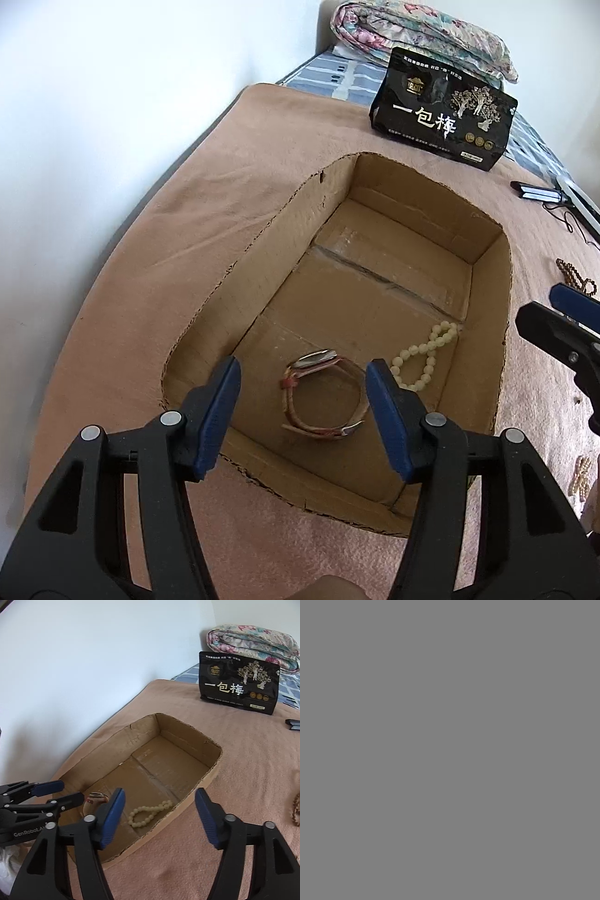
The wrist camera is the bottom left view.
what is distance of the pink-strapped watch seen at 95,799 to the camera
around 217 mm

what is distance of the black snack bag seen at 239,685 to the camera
around 300 mm

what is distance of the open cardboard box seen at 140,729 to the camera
around 288 mm

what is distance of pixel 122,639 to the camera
around 372 mm

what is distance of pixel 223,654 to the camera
around 277 mm

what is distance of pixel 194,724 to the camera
around 329 mm

